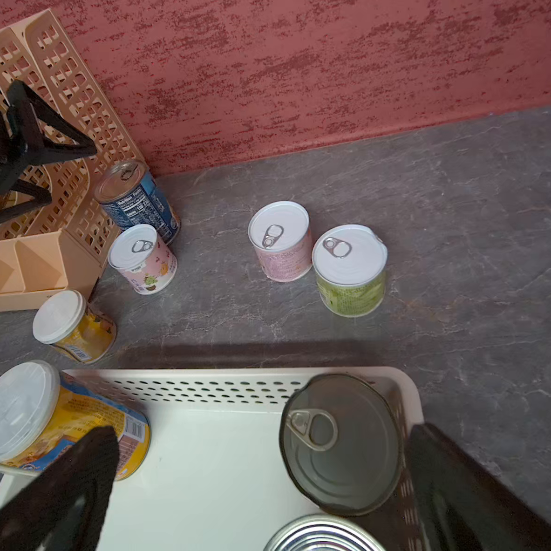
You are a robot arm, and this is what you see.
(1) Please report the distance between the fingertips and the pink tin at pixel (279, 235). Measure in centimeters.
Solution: About 29.1 cm.
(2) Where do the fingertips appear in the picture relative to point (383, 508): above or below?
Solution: Above.
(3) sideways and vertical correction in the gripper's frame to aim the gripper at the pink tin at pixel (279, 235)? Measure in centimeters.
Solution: Right by 2.4 cm, down by 4.8 cm.
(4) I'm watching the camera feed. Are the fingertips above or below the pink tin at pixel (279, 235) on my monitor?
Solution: Below.
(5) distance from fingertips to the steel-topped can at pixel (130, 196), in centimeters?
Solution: About 40.7 cm.
